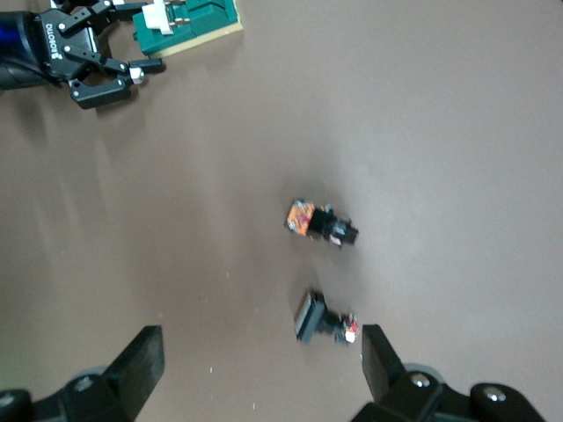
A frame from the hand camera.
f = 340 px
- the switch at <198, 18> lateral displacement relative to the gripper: 3 inches left
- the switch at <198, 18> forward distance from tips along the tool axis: 9 inches
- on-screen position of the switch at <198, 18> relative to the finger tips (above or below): Above
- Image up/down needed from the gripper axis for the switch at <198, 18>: Up
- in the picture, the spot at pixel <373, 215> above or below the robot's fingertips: Above
